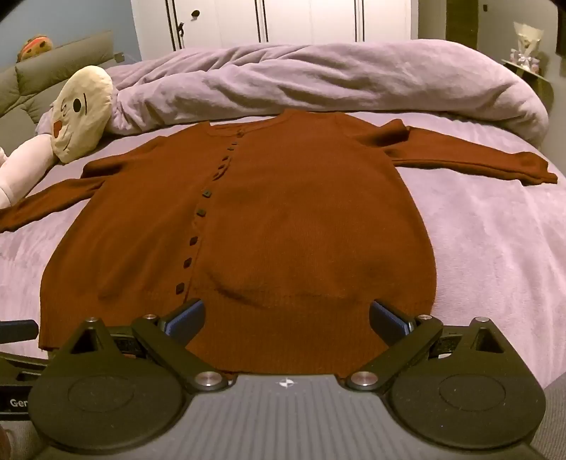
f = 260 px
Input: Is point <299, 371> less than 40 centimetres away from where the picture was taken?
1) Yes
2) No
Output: 1
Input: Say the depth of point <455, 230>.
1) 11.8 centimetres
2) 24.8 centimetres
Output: 2
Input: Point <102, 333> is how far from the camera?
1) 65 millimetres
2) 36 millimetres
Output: 1
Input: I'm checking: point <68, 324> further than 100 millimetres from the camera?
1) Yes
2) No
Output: 1
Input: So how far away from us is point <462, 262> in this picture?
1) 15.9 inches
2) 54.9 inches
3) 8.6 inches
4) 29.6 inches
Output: 3
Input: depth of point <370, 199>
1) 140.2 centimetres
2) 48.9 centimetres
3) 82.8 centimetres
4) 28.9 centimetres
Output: 4
